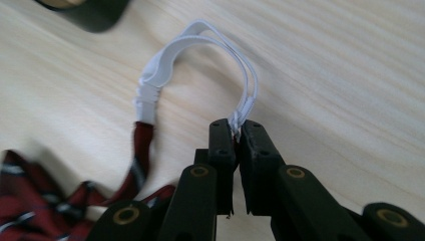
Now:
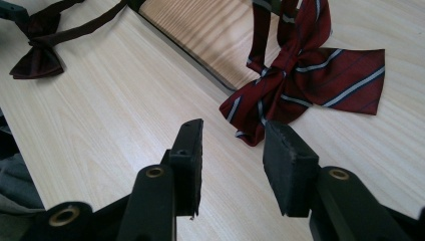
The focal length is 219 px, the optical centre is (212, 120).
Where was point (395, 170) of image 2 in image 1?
[317, 82]
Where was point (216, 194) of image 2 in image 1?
[101, 175]
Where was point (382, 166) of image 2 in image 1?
[302, 80]
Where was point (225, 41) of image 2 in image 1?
out of view
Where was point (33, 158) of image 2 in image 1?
out of view
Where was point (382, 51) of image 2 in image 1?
out of view
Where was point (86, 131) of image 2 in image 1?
out of view
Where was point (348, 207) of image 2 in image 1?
on the gripper
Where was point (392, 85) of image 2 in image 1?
out of view
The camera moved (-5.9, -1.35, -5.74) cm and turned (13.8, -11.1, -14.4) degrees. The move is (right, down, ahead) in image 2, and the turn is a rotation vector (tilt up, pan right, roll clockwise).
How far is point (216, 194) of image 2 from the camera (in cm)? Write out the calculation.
Match in image 1: (101, 175)
Lens distortion: small
Corrected for the turn = (101, 175) rotated by (-13.8, 11.1, 14.4) degrees = (127, 203)
Parallax in x = 127 - 216 = -89 px
Pixels from centre = 127 - 212 = -85 px
Depth = (focal length · move right - pixels from centre · move ahead) / parallax = (219 · (-5.9) - (-85) · (-5.74)) / (-89) = (-1292.1 - 487.9) / (-89) = -1780 / (-89) = 20.0 cm
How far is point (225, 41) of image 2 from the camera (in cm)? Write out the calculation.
Match in image 1: out of view, so can't triangulate
Estimated depth ≈ 23.2 cm
